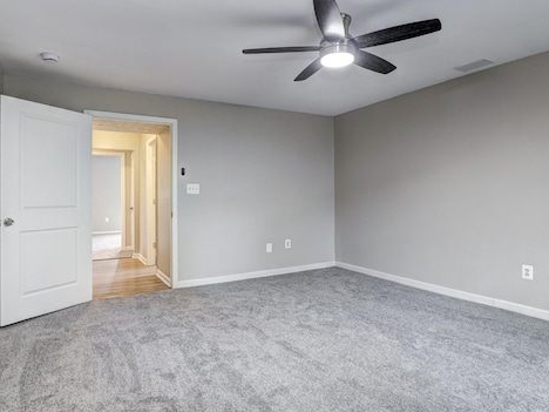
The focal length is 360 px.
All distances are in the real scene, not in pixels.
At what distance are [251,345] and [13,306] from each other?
7.04 ft

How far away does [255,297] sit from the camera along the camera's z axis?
390 centimetres

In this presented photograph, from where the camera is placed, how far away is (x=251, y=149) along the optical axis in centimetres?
482

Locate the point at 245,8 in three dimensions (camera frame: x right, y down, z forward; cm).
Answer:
(-19, -130, 229)

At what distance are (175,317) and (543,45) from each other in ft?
12.9

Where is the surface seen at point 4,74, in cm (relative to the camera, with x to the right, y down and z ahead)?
(-266, -129, 338)

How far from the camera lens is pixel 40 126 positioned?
3238 millimetres

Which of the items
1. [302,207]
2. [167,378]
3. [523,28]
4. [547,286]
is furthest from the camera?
[302,207]

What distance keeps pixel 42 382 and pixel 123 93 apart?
9.83 ft

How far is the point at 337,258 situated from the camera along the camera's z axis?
18.1 ft

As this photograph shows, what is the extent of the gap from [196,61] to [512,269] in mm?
3526

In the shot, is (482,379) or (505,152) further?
(505,152)

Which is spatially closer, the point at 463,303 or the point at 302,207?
the point at 463,303

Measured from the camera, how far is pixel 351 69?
3476 millimetres

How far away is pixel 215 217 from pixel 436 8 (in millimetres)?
3241

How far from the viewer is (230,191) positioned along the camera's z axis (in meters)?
4.68

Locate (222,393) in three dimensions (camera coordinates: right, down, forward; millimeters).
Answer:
(-297, 1054, 2032)

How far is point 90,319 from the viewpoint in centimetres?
320

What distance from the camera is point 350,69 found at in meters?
3.47

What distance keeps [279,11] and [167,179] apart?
283 centimetres

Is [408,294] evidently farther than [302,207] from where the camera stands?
No

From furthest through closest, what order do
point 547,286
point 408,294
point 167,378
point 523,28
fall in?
point 408,294, point 547,286, point 523,28, point 167,378

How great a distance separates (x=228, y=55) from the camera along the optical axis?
3.05 metres
